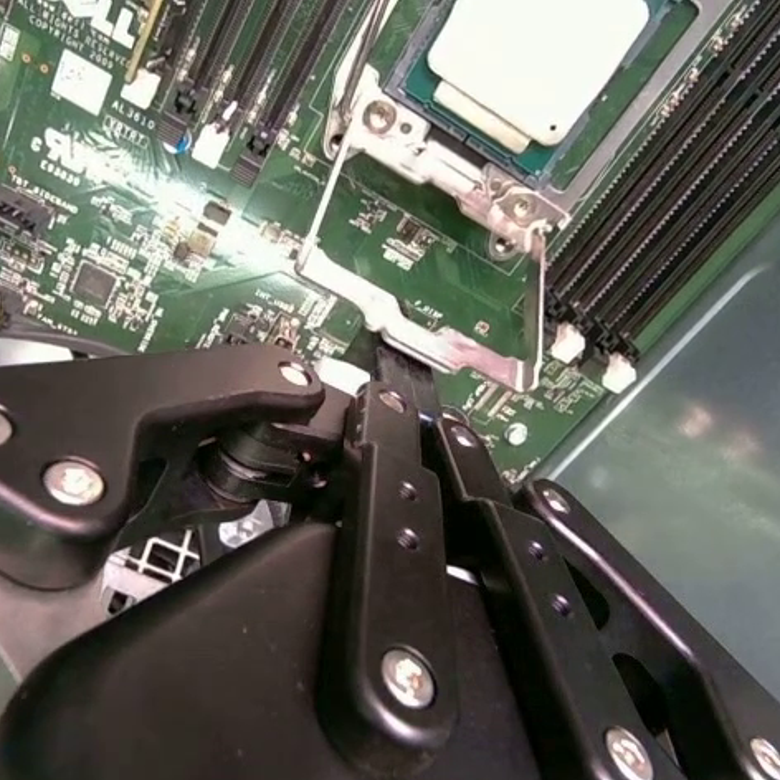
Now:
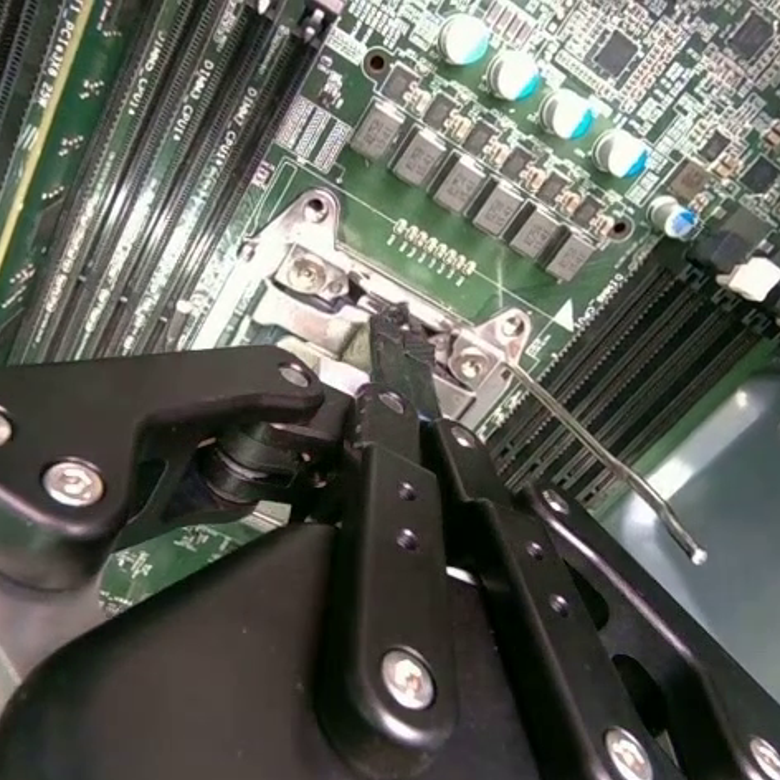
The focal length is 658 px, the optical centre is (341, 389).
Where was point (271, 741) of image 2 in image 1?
on the gripper
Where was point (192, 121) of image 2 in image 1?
out of view
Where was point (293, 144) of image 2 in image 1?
out of view
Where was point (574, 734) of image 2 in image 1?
on the gripper
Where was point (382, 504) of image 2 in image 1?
on the gripper
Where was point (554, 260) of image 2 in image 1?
out of view
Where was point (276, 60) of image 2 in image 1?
out of view
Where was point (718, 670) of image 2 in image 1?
on the gripper
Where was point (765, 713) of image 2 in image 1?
on the gripper
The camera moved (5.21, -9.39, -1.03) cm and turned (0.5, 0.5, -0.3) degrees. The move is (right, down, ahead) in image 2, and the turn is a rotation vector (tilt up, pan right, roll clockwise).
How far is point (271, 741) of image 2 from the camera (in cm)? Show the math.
Same point in image 1: it moves with the camera, so can't triangulate
Depth by eye ≈ 6.0 cm
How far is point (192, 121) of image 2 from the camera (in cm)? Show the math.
Same point in image 1: out of view, so can't triangulate
Depth by eye ≈ 13.6 cm
